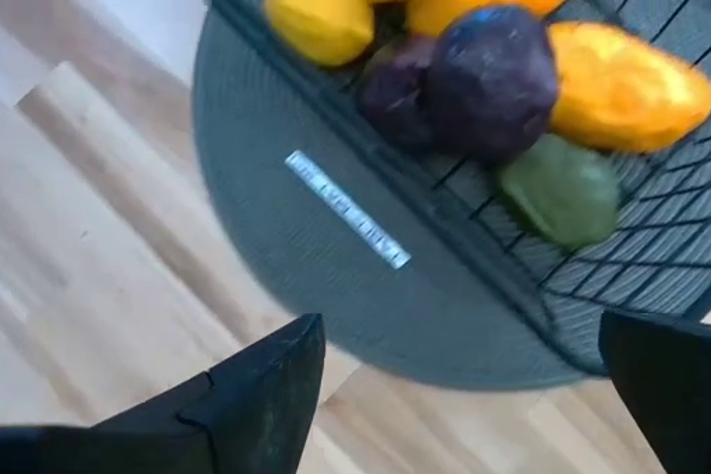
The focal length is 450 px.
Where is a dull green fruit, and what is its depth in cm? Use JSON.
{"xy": [560, 181], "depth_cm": 23.0}
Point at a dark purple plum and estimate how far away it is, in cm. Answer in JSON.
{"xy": [492, 83], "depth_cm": 18.5}
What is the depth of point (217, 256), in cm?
27.9
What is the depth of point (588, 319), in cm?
26.7
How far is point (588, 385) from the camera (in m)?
0.263
